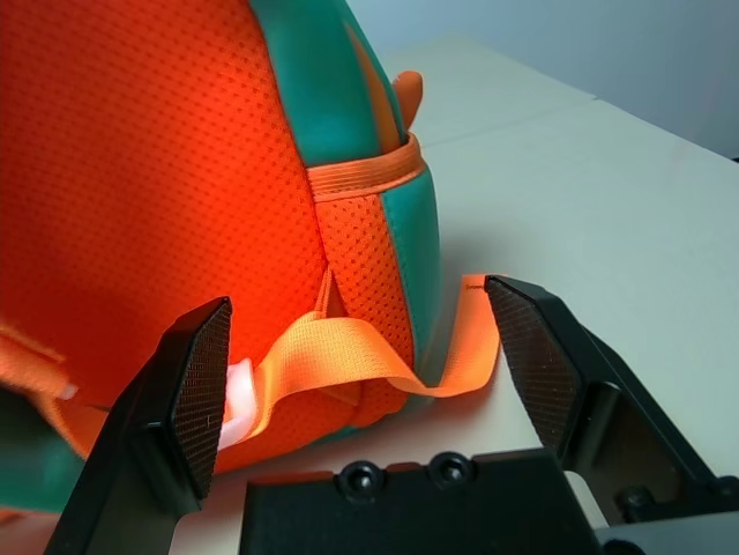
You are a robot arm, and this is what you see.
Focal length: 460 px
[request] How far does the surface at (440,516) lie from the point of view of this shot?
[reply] 2.3 inches
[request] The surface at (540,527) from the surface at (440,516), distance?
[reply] 0.5 inches
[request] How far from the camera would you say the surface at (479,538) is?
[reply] 2.2 inches
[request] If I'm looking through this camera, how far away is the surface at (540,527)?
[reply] 2.3 inches
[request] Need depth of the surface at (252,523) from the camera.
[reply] 2.4 inches
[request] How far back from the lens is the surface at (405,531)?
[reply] 2.3 inches
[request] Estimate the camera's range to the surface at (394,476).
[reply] 2.6 inches
